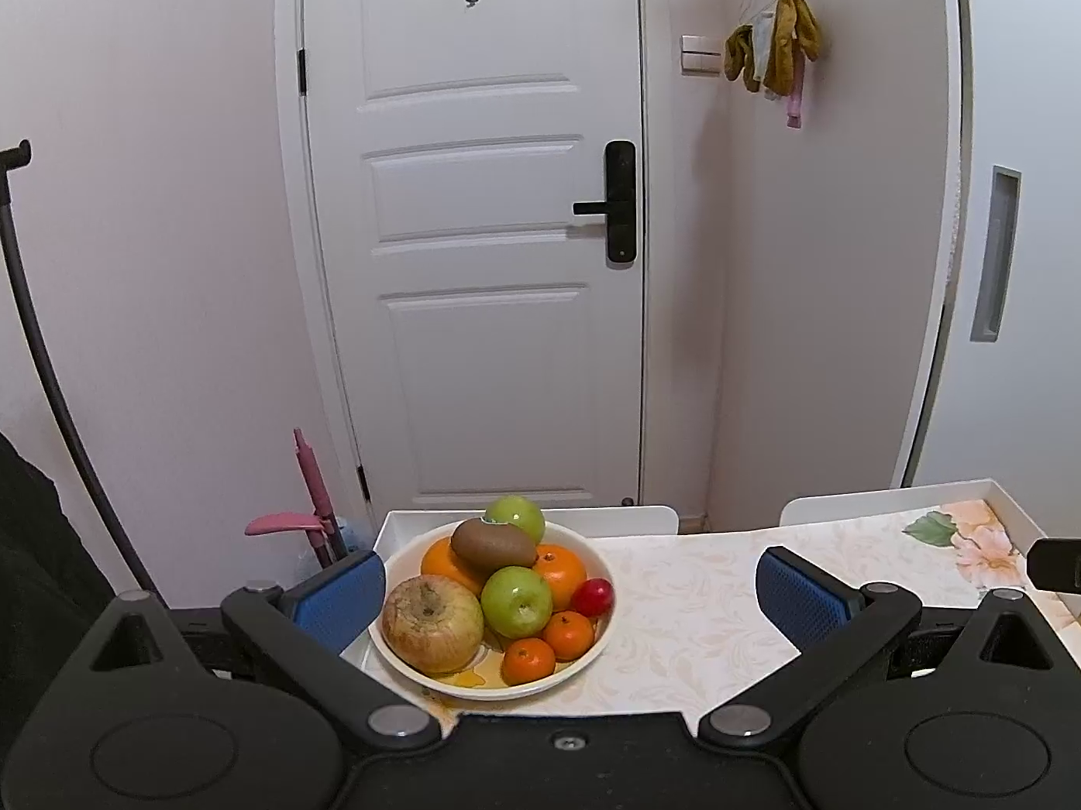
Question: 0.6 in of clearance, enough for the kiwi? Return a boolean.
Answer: false

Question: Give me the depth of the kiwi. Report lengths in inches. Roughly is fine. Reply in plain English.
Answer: It's 16 in away.

